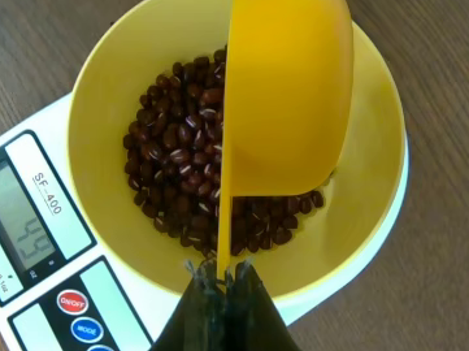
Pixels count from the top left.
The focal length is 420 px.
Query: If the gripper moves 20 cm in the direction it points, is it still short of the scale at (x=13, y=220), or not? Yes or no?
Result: No.
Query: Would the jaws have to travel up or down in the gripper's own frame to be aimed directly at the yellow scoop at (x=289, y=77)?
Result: Move the gripper up.
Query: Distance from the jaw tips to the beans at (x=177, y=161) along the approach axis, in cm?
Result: Roughly 8.3 cm ahead of the tips.
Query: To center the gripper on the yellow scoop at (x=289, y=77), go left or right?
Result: The answer is right.
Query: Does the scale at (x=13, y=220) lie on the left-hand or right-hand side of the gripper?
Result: That's left.
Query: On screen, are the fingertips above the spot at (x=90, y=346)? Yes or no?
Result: Yes.
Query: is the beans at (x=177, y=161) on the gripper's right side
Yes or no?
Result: No.
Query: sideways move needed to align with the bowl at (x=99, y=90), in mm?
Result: 51 mm left, approximately.
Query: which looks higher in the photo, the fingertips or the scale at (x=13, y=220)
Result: In the photo, the scale at (x=13, y=220) appears higher than the fingertips.
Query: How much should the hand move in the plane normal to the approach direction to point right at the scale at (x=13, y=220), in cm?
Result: Move the gripper 10.7 cm left and 5.5 cm down.
